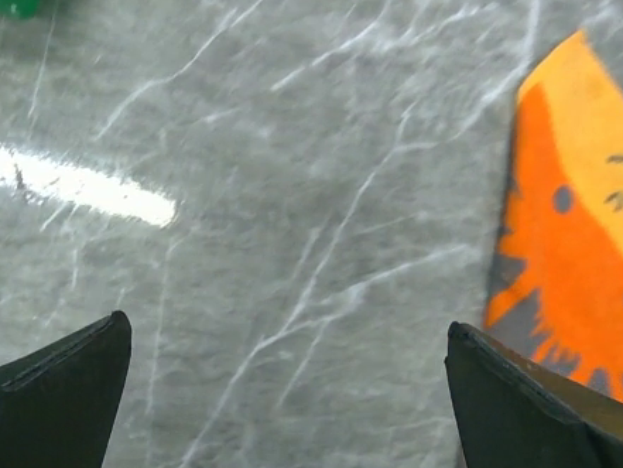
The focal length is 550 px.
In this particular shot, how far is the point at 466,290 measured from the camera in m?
0.36

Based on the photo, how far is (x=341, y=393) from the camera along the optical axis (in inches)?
12.93

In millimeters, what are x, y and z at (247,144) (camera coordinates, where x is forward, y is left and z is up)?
(322, 37, 51)

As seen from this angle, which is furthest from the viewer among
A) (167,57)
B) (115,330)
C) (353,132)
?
(353,132)

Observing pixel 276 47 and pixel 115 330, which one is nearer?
pixel 115 330

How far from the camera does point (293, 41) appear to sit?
334mm

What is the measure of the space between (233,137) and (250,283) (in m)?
0.08

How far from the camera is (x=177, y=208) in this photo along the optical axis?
0.31 metres

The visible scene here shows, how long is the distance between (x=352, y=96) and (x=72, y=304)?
0.659 feet

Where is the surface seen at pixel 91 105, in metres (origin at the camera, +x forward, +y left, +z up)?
(0.299, 0.118, 0.069)

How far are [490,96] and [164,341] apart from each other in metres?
0.26

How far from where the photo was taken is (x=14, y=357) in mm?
280

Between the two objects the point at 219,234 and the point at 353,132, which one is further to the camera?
the point at 353,132

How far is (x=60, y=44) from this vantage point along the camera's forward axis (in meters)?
0.30

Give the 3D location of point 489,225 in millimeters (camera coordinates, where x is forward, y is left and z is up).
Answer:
(366, -117, 5)

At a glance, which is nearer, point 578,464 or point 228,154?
point 578,464

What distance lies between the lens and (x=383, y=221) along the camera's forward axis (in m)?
0.34

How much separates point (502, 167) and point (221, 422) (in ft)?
0.79

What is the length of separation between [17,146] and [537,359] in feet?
1.10

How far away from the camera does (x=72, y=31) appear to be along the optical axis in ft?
0.98

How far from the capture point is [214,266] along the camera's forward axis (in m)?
0.31

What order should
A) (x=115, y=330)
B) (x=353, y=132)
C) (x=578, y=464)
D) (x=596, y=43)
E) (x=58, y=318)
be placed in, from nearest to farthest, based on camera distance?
(x=578, y=464) → (x=115, y=330) → (x=58, y=318) → (x=353, y=132) → (x=596, y=43)

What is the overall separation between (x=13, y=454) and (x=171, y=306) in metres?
0.22
